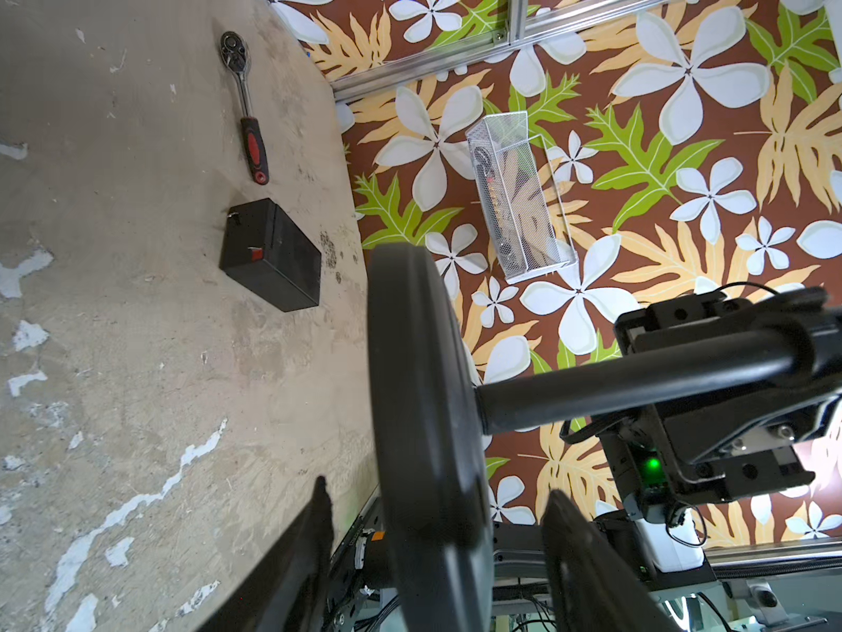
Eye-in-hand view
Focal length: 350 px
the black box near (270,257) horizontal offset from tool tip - 0.16m to the left
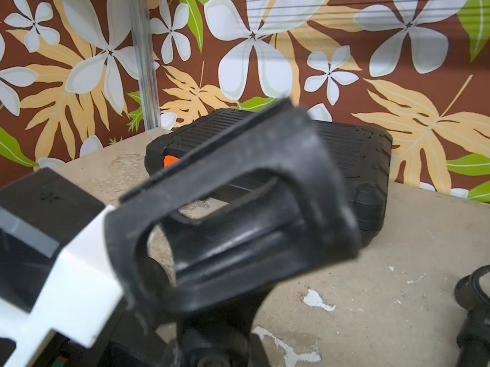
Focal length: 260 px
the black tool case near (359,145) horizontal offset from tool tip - 0.24m to the right
